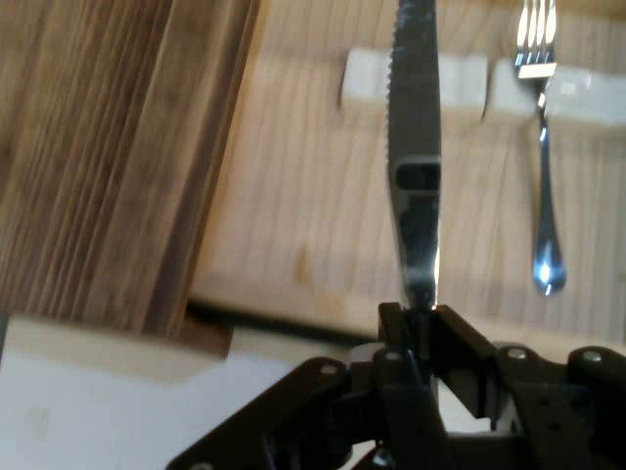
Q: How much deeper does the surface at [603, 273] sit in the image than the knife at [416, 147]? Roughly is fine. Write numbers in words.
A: Twenty-five centimetres.
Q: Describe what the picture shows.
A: A black gripper holds a serrated metal knife over a light wooden surface, where a silver fork rests on a white block, with darker brown wood to the left.
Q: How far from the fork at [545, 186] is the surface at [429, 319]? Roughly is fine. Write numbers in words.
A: Twenty-nine centimetres.
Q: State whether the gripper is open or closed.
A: The gripper is closed on the object it is holding.
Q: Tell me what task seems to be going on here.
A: The robot seems to be picking up or setting down a piece of cutlery.
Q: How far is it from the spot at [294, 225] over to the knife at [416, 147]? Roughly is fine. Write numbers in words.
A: Twenty-eight centimetres.
